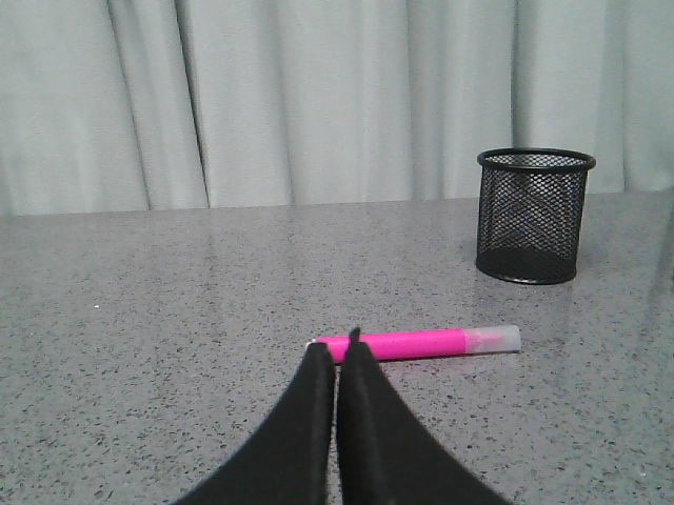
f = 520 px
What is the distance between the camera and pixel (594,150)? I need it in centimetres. Pixel (594,150) sits about 66.3 centimetres away.
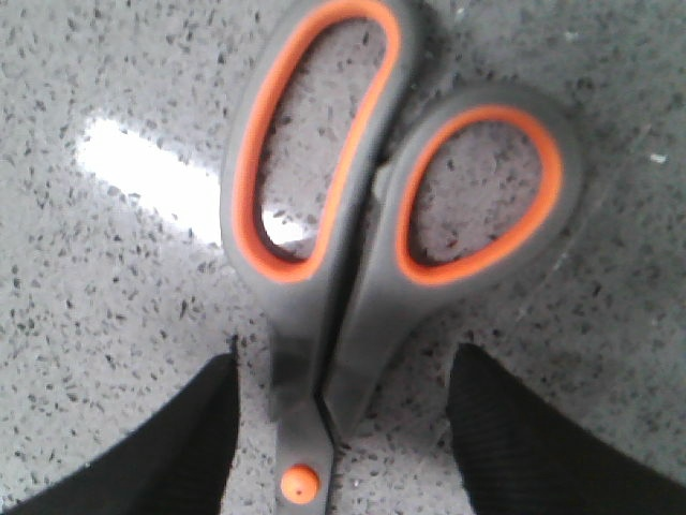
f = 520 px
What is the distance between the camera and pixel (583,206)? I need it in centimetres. Pixel (583,206) sits about 12.5 centimetres away.
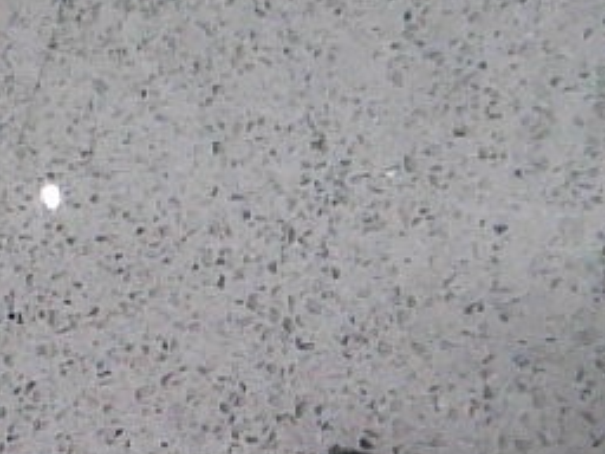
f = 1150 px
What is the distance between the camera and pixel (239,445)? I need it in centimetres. Pixel (239,445) sits about 25.4 centimetres away.
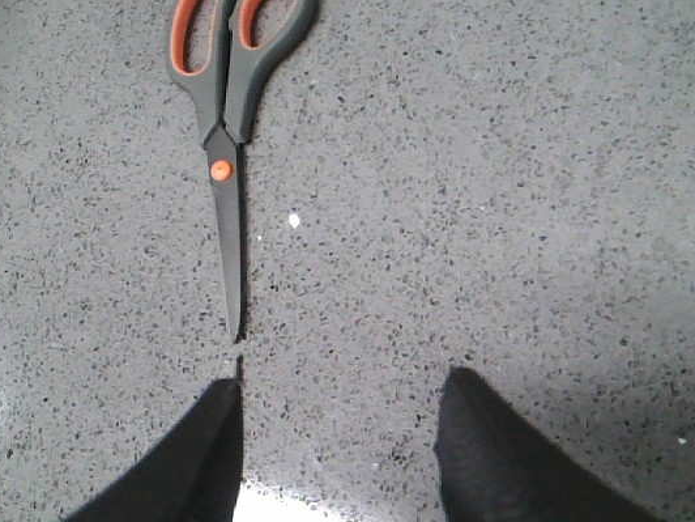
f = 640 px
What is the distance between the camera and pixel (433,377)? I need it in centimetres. Pixel (433,377) sits about 24.9 centimetres away.
